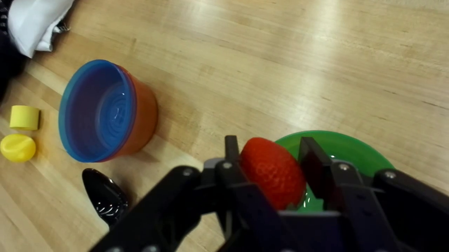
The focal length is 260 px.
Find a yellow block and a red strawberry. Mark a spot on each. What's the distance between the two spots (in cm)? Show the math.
Yellow block: pixel (24, 121), depth ≈ 41.9 cm
Red strawberry: pixel (268, 163), depth ≈ 14.7 cm
Gap in the image plane ≈ 35.3 cm
Depth gap = 41.9 − 14.7 = 27.2 cm
Distance = √(gap in the image plane² + depth gap²) = √(35.3² + 27.2²) = 44.6 cm
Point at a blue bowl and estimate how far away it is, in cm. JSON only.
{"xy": [97, 107], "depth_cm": 34.6}
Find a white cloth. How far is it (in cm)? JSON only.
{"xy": [35, 16], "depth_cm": 41.7}
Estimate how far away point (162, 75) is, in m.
0.334
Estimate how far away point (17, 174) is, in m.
0.457
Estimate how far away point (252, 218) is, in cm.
8.3
